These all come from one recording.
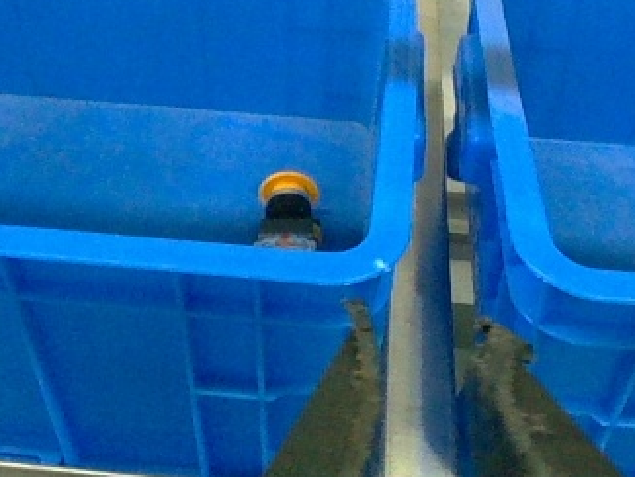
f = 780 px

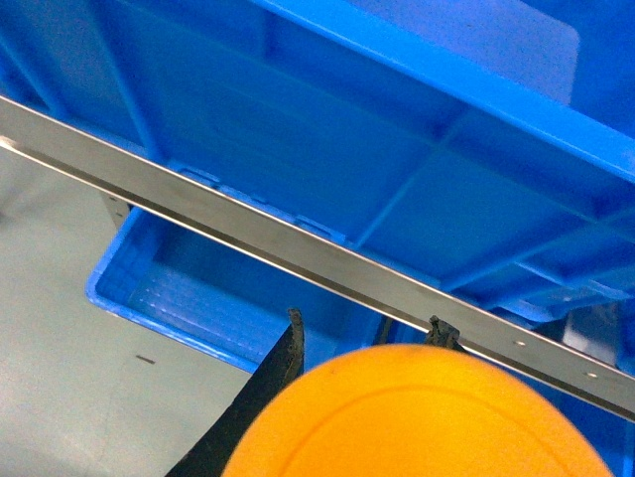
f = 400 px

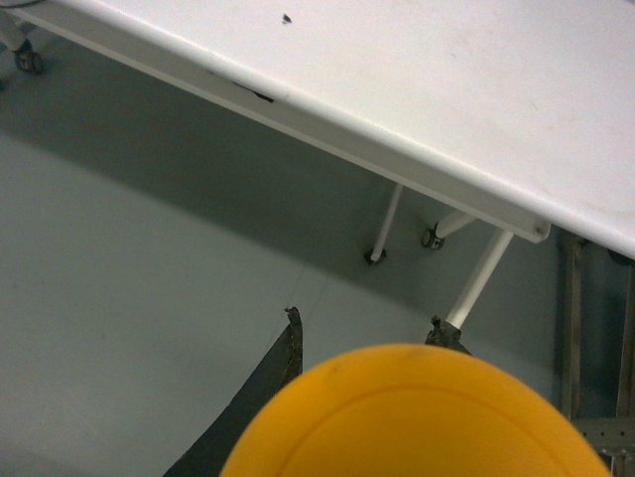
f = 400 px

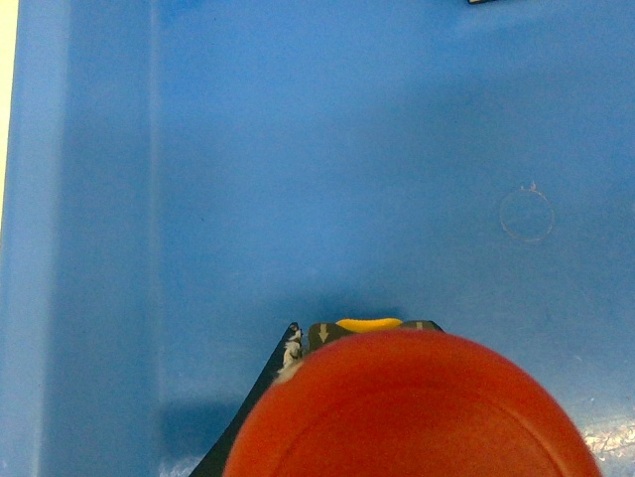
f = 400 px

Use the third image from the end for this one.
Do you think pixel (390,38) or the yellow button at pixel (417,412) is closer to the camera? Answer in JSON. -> {"result": "yellow button at pixel (417,412)"}
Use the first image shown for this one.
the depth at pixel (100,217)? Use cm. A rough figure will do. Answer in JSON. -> {"result_cm": 53}
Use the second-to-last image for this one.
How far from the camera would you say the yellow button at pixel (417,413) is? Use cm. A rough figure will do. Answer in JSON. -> {"result_cm": 6}
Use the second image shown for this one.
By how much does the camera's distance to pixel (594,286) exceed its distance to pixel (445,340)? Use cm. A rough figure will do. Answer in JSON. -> {"result_cm": 9}
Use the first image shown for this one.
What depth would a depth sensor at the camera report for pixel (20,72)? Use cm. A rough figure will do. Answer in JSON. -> {"result_cm": 61}
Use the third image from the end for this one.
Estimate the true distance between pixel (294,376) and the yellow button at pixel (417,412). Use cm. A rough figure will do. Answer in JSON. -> {"result_cm": 3}
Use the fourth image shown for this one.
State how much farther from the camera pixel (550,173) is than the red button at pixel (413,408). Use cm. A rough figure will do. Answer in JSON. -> {"result_cm": 5}
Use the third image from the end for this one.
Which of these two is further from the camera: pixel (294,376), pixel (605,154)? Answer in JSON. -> {"result": "pixel (605,154)"}
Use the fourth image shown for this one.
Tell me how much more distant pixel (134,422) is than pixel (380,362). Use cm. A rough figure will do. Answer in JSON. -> {"result_cm": 4}
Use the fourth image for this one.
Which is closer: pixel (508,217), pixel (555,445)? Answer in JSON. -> {"result": "pixel (555,445)"}
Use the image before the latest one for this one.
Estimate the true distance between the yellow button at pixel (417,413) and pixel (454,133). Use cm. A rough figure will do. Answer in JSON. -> {"result_cm": 37}
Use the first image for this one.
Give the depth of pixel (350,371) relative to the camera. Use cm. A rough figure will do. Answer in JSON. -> {"result_cm": 9}
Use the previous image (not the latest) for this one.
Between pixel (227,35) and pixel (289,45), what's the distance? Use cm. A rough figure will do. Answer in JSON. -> {"result_cm": 6}
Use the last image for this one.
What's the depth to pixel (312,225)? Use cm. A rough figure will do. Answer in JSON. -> {"result_cm": 12}
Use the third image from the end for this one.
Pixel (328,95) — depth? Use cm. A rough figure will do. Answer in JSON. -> {"result_cm": 14}
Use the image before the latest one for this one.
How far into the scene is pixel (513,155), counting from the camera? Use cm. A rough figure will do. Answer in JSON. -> {"result_cm": 40}
